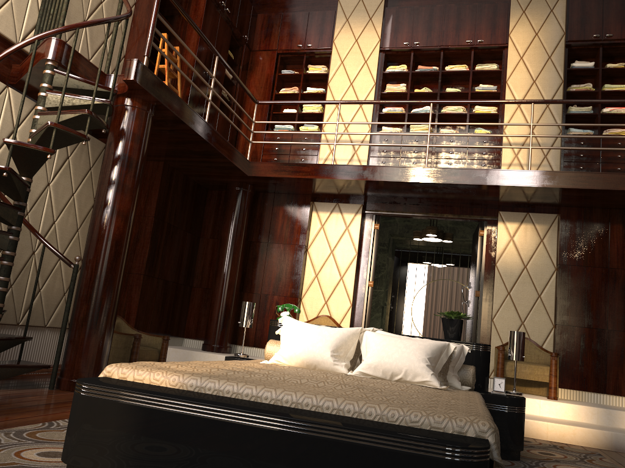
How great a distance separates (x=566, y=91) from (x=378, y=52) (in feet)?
7.27

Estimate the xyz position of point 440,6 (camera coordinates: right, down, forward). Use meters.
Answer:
(1.56, -2.79, 6.62)

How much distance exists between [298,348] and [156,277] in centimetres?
310

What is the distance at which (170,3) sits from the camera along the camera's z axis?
5.80 meters

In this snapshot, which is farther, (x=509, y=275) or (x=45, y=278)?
(x=509, y=275)

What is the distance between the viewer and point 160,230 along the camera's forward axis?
5.77 m

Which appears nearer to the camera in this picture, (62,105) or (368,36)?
(62,105)

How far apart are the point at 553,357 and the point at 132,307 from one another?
13.4 ft

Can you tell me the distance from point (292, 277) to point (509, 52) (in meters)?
3.59

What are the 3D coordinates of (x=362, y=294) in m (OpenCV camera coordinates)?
(0.58, 0.69, 6.19)

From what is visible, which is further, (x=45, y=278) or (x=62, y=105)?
(x=45, y=278)

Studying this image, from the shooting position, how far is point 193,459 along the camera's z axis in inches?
65.5

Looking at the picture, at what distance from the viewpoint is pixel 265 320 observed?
20.3ft

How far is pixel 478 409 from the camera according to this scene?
2.04m

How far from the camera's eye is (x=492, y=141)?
6.10 meters

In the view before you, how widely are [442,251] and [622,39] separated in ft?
11.2

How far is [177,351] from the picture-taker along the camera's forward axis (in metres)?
5.69

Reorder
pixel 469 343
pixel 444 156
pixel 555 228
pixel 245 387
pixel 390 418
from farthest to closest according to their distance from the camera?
pixel 444 156 > pixel 555 228 > pixel 469 343 > pixel 245 387 > pixel 390 418

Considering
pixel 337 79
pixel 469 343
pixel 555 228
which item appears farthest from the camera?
pixel 337 79

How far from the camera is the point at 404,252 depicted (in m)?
7.97

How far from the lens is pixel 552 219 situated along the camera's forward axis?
5.69 metres

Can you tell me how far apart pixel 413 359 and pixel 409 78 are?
454 centimetres

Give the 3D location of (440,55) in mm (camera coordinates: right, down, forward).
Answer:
(1553, -2158, 6542)
